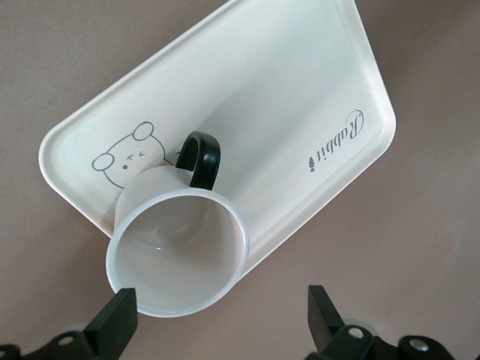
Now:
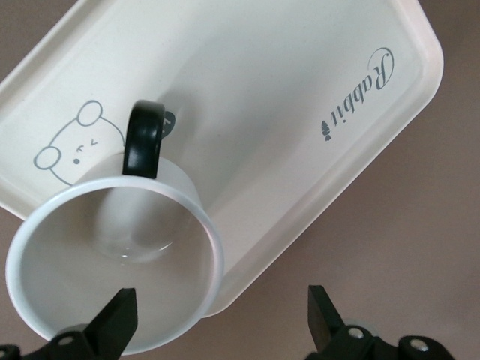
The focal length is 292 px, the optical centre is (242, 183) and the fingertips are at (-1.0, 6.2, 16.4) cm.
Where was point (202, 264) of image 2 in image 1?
[225, 254]
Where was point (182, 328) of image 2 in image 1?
[210, 300]
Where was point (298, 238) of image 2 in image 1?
[281, 244]
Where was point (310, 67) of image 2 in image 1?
[307, 117]
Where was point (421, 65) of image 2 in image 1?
[381, 126]
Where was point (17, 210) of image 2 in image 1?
[72, 200]
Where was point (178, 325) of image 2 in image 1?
[207, 298]
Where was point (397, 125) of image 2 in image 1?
[361, 166]
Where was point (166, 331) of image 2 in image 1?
[198, 302]
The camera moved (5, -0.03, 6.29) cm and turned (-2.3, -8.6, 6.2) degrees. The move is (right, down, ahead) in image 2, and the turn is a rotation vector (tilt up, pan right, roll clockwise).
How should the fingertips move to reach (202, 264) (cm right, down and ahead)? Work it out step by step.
Match in image 1: (225, 254)
Lens distortion: small
Without the rotation = (225, 254) rotated by (2.3, 8.6, -6.2) degrees = (276, 241)
Shift in x = 276 - 202 = 74 px
Pixels from centre = 276 - 242 = 34 px
Depth = (focal length * move right - pixels from centre * move ahead) / shift = (292 * 5 - 34 * 6.29) / 74 = (1460 - 213.86) / 74 = 1246.14 / 74 = 16.8 cm
Right of the camera = (x - centre x) * depth / focal length = (202 - 242) * 16.8 / 292 = -2.3 cm
Down from the camera = (y - centre y) * depth / focal length = (264 - 183) * 16.8 / 292 = 4.7 cm
Offset = (right, down, depth) - fingertips = (-2.3, 4.7, 16.8) - (-1.0, 6.2, 16.4) = (-1.3, -1.5, 0.4) cm
Is that point where the fingertips would close? maybe
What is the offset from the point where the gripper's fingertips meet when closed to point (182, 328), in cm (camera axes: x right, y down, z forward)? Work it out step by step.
Match in image 1: (210, 300)
Lens distortion: small
Without the rotation = (210, 300) rotated by (2.3, 8.6, -6.2) degrees = (266, 287)
Shift in x = 266 - 182 = 84 px
Pixels from centre = 266 - 242 = 24 px
Depth = (focal length * move right - pixels from centre * move ahead) / shift = (292 * 5 - 24 * 6.29) / 84 = (1460 - 150.96) / 84 = 1309.04 / 84 = 15.6 cm
Right of the camera ≈ -3.2 cm
Down from the camera ≈ 7.9 cm
Offset = (right, down, depth) - fingertips = (-3.2, 7.9, 15.6) - (-1.0, 6.2, 16.4) = (-2.2, 1.7, -0.8) cm
Is that point where the fingertips would close? maybe
